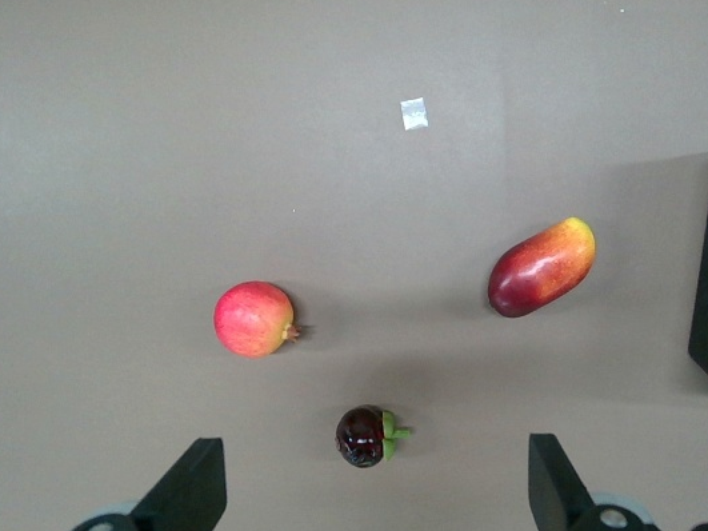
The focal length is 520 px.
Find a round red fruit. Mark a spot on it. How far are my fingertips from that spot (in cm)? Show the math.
Where the fingertips would meet: pixel (379, 448), depth ≈ 16.4 cm
Round red fruit: pixel (255, 319), depth ≈ 50.0 cm
Forward = object depth − fingertip depth = 50.0 − 16.4 = 33.6 cm
Right of the fingertips ≈ -14.2 cm
Down from the fingertips ≈ 0.3 cm
Distance = √(forward² + right² + down²) = √(33.6² + (-14.2)² + 0.3²) = 36.5 cm
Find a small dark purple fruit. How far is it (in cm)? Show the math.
Location: (366, 436)
Edge pixels: (345, 461), (388, 411)
Size in pixels = √((388 − 345)² + (461 − 411)²) = 66 px
Real size ≈ 6.6 cm
Distance from the camera = focal length × real size / size in pixels = 520 × 6.6 / 66 = 52.0 cm
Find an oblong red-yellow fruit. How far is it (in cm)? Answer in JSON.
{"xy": [540, 267], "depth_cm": 48.9}
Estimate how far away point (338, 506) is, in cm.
59.2
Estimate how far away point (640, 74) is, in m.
0.514
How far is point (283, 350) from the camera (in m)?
0.573
